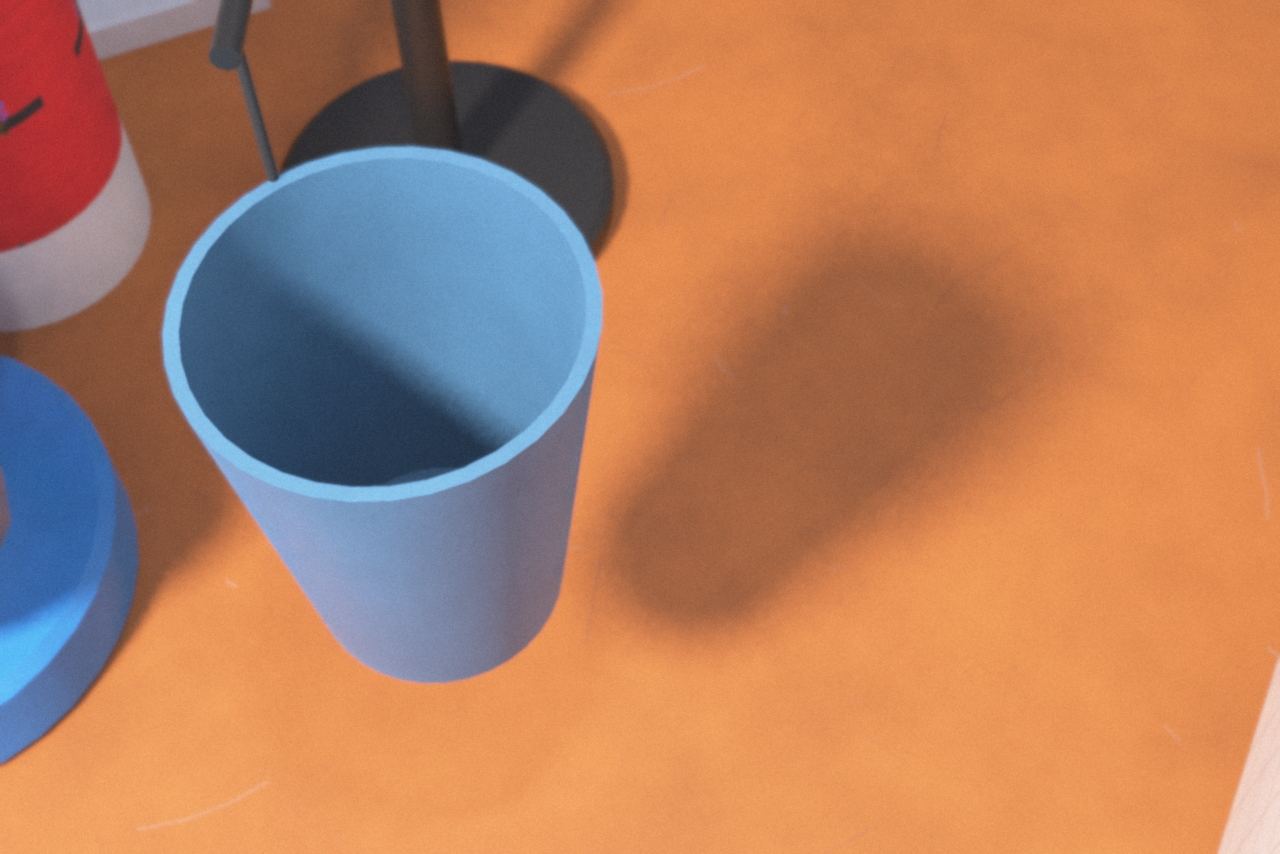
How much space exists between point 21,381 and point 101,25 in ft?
0.57

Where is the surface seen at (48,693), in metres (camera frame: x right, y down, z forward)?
(-0.169, 0.076, 0.526)

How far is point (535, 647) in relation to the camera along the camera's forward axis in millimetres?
553

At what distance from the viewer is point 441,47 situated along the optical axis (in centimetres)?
57.7

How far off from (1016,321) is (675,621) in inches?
6.28

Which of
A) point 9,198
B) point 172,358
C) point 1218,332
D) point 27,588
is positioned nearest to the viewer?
point 172,358

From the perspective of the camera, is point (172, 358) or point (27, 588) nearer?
point (172, 358)

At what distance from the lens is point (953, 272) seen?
2.056 feet

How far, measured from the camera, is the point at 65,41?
55.7cm

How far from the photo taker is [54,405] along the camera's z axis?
1.840ft

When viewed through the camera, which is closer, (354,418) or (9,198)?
(354,418)

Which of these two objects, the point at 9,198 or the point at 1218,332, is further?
the point at 1218,332

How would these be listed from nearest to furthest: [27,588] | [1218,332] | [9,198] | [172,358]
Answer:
[172,358] < [27,588] < [9,198] < [1218,332]

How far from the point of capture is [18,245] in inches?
23.12

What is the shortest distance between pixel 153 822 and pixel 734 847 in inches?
6.50

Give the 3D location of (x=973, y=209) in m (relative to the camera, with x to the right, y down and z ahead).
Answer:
(0.116, -0.076, 0.642)

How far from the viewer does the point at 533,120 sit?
649 mm

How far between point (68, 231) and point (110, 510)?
0.11 m

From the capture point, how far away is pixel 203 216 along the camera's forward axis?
646mm

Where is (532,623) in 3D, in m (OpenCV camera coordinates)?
(-0.024, 0.043, 0.408)

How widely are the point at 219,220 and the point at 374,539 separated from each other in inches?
2.80

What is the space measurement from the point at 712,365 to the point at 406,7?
0.495ft

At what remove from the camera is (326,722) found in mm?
540
